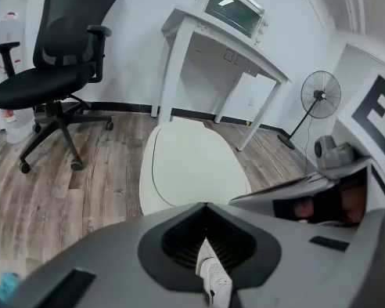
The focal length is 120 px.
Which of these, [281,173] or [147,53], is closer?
[147,53]

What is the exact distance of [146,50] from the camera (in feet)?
2.288

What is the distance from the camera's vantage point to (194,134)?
0.310 meters

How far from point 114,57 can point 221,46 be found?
0.793m

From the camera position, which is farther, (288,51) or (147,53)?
(288,51)

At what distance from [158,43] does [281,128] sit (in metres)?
2.629

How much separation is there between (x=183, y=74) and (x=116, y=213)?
1108 mm

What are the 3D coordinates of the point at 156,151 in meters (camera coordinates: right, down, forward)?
(-0.072, -0.006, 0.235)

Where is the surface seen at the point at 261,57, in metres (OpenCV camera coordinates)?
(0.364, -0.514, 0.451)

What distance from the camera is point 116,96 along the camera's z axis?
0.877 m

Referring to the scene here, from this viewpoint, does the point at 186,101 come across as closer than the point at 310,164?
Yes

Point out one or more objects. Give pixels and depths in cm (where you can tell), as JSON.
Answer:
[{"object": "black office chair", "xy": [59, 40]}, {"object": "fan", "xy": [320, 96]}, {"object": "white table", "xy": [220, 38], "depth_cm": 36.3}, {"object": "lid", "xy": [192, 163]}]

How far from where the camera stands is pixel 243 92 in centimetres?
124.2

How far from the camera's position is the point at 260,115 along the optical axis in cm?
83.6

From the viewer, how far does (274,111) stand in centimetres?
165.7

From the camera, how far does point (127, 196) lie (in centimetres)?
51.9

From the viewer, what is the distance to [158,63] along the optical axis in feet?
2.620

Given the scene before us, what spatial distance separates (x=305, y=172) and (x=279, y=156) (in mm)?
522
